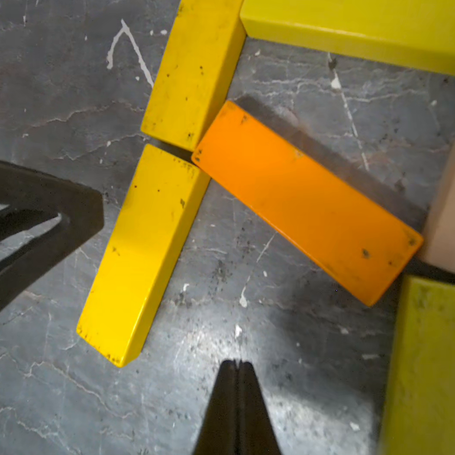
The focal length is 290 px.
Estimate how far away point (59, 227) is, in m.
0.106
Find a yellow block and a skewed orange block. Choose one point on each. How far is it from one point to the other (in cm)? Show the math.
Yellow block: pixel (169, 183), depth ~ 12.5 cm
Skewed orange block: pixel (354, 239), depth ~ 10.2 cm
Gap across the image ~ 7.3 cm
Depth gap = 12.5 - 10.2 = 2.3 cm
Total distance = sqrt(gap across the image**2 + depth gap**2) = sqrt(7.3**2 + 2.3**2) = 7.7 cm
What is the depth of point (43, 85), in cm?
17.1
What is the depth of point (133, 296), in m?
0.128
